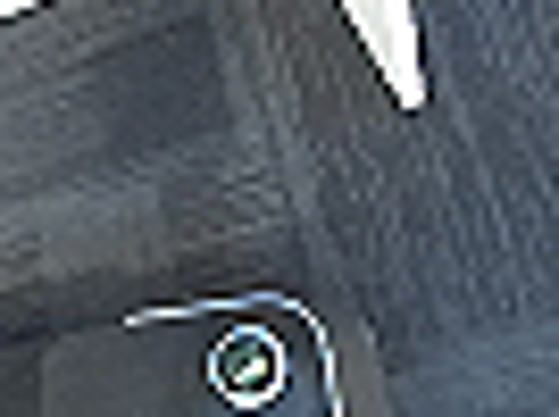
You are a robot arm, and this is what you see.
Operator: What's the distance to the spot at x=379, y=221 from the camera position, in centimetres? Digits only.
Robot: 81.1
Operator: How far from the camera would you say the spot at x=304, y=79 is, in centimetres? Digits only.
Robot: 88.5
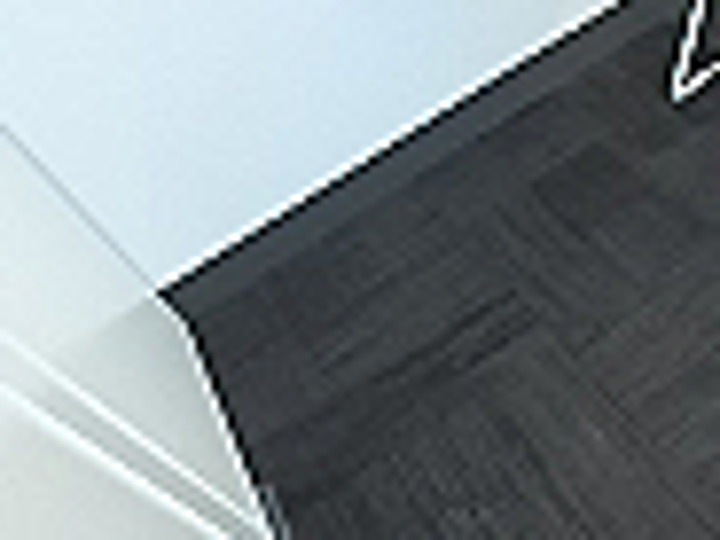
Operator: What's the distance to the spot at x=270, y=450 from the camera position, in centimetres? Digits only.
Robot: 113.3
Operator: How far from the camera would you say the spot at x=293, y=199 is, in centimetres? Digits only.
Robot: 136.9
